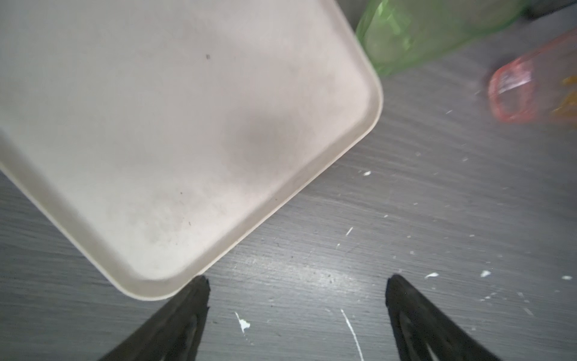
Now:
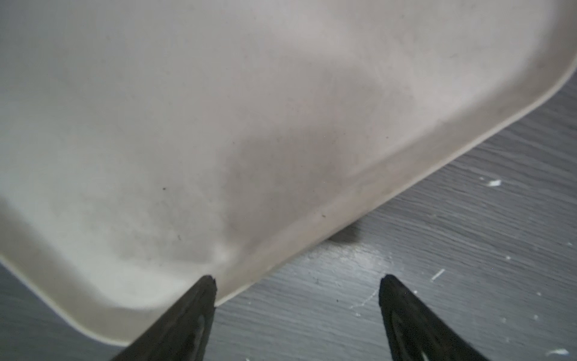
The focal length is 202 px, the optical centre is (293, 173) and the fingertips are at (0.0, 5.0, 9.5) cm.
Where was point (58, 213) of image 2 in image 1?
[110, 216]
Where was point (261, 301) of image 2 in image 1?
[242, 264]
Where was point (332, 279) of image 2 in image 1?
[287, 242]
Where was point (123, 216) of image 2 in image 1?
[154, 213]
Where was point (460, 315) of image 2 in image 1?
[368, 257]
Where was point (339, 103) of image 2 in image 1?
[278, 137]
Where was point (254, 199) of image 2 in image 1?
[235, 194]
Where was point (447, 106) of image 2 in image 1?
[332, 135]
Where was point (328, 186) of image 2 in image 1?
[277, 182]
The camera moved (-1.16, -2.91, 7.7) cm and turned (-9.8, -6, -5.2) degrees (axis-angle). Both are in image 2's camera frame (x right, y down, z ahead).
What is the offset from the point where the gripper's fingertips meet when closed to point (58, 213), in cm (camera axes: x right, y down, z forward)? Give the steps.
In image 1: (110, 216)
Lens distortion: small
Without the rotation = (110, 216) rotated by (9.8, 6, 5.2) degrees = (146, 165)
Shift in x = 146 - 58 = 88 px
Pixels from centre = 146 - 293 = -147 px
Depth = (focal length * move right - pixels from centre * move ahead) / shift = (202 * (-1.16) - (-147) * 7.7) / 88 = (-234.32 - (-1131.9)) / 88 = 897.58 / 88 = 10.2 cm
Right of the camera = (x - centre x) * depth / focal length = (58 - 293) * 10.2 / 202 = -11.9 cm
Down from the camera = (y - centre y) * depth / focal length = (213 - 173) * 10.2 / 202 = 2.0 cm
From the fingertips = (right, down, depth) - fingertips = (-11.9, 2.0, 10.2) - (0.0, 5.0, 9.5) = (-11.9, -3.0, 0.7) cm
If I closed now, would that point be between the fingertips? no
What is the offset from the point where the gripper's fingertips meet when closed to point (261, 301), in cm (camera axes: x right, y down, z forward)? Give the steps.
In image 1: (242, 264)
Lens distortion: small
Without the rotation = (242, 264) rotated by (9.8, 6, 5.2) degrees = (260, 220)
Shift in y = 220 - 301 = -81 px
Pixels from centre = 220 - 173 = 47 px
Depth = (focal length * move down - pixels from centre * move ahead) / shift = (202 * (-2.91) - 47 * 7.7) / (-81) = (-587.82 - 361.9) / (-81) = -949.72 / (-81) = 11.7 cm
Right of the camera ~ -1.9 cm
Down from the camera ~ 7.0 cm
From the fingertips = (right, down, depth) - fingertips = (-1.9, 7.0, 11.7) - (0.0, 5.0, 9.5) = (-1.9, 2.0, 2.2) cm
If I closed now, would that point be between the fingertips? no
